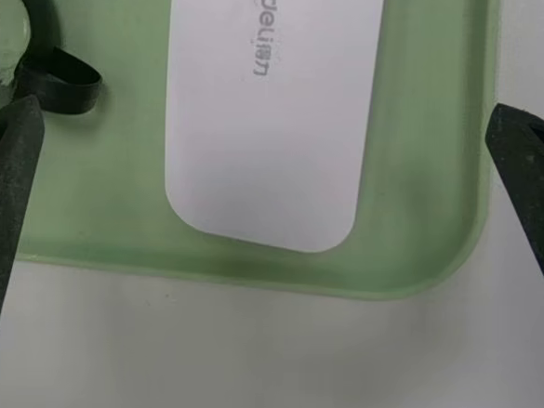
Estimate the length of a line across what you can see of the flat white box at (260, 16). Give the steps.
Actual size ≈ 6.1 cm
Edge pixels: (171, 6), (380, 30)
Size in the image = √((380 - 171)² + (30 - 6)²) = 210 px
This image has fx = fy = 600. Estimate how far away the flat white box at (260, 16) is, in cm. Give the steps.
Distance = focal length · actual size / size in the image = 600 · 6.1 / 210 = 17.4 cm
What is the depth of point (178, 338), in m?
0.234
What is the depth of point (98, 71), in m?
0.221
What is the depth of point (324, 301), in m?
0.213
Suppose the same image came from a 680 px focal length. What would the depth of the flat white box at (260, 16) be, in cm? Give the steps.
Distance = focal length · actual size / size in the image = 680 · 6.1 / 210 = 19.8 cm
